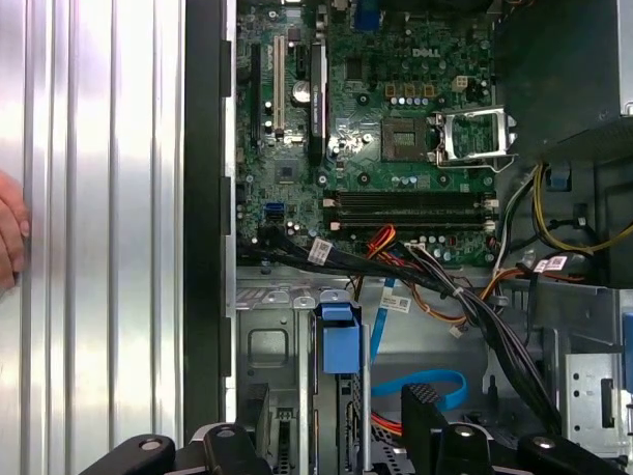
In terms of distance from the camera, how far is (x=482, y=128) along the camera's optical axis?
39.0 cm

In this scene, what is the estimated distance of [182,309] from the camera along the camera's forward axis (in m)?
0.21

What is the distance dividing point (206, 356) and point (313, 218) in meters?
0.19

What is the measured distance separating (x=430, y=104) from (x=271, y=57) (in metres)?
0.15

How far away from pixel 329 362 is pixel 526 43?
0.32 metres

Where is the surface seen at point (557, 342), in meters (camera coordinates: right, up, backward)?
(0.174, -0.076, -0.296)

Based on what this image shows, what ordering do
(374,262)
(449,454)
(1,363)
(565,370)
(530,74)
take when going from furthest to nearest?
1. (1,363)
2. (530,74)
3. (374,262)
4. (565,370)
5. (449,454)

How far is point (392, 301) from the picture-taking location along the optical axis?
338 mm

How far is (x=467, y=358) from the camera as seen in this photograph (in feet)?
1.30

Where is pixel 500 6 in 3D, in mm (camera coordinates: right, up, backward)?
(166, 208, -371)

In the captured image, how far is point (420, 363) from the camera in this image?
0.39m

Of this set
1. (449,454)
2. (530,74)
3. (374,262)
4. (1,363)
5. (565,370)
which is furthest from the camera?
(1,363)

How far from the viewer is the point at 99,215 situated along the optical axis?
38.2cm

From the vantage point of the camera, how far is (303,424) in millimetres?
233

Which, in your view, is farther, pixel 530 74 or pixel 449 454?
pixel 530 74

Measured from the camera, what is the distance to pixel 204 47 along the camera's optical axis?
0.721 ft

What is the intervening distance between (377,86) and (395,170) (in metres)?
0.08

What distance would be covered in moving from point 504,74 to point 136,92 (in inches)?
13.69

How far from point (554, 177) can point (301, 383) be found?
32.6 centimetres

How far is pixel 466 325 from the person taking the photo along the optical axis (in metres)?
0.40

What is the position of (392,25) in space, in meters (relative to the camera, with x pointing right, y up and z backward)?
(0.071, 0.200, -0.388)

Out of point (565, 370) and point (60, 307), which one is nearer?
point (565, 370)

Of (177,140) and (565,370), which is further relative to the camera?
(177,140)
